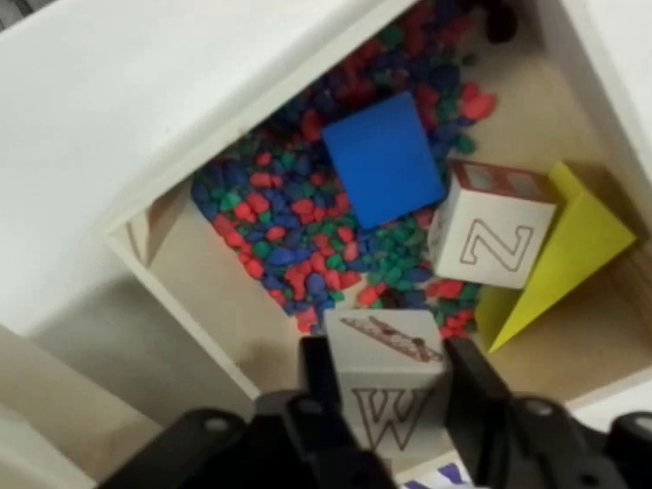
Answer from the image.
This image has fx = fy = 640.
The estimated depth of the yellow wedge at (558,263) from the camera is 0.204 metres.
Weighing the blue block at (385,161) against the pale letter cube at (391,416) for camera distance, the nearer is the pale letter cube.
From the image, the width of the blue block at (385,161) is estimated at 0.029 metres.
